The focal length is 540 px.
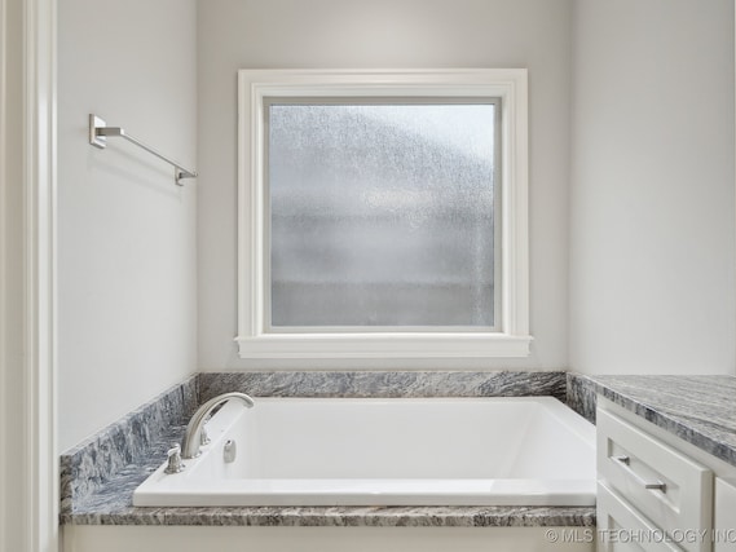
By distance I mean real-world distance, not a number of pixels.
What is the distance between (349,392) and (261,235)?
0.79 metres

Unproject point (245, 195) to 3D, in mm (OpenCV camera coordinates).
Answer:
(-529, -346, 2309)

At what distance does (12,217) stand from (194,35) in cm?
146

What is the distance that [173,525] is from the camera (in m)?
1.26

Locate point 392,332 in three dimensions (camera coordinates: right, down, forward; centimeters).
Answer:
(11, 26, 242)

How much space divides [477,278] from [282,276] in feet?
2.94

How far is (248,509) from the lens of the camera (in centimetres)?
128

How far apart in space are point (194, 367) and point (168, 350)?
0.33m

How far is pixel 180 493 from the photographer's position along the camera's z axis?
130 centimetres

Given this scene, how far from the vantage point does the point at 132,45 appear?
167cm

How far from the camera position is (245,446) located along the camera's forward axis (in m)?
2.05

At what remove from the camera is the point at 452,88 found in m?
2.32

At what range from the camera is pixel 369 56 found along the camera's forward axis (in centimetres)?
230

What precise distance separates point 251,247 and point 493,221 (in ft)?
3.61

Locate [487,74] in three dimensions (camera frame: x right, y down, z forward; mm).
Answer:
(507, -860, 2287)

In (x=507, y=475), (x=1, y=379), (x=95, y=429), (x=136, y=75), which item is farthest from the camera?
(x=507, y=475)

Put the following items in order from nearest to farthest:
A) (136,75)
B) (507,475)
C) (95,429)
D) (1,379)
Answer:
(1,379), (95,429), (136,75), (507,475)

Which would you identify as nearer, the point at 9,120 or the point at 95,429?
the point at 9,120

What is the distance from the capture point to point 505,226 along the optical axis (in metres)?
2.38

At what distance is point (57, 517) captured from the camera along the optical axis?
1.23 meters

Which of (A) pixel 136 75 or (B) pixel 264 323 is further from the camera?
(B) pixel 264 323

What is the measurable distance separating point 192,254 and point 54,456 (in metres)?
1.16
